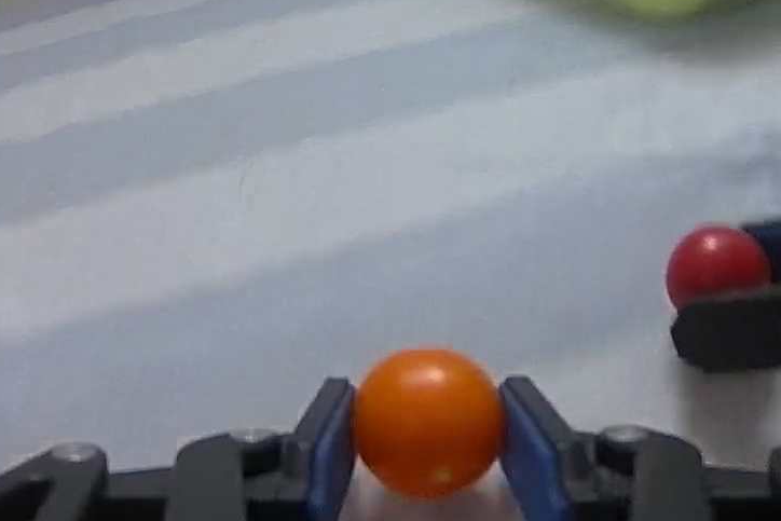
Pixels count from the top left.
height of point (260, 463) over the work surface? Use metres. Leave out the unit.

0.052

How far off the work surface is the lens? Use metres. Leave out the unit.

0.138

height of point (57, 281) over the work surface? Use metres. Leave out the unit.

0.000

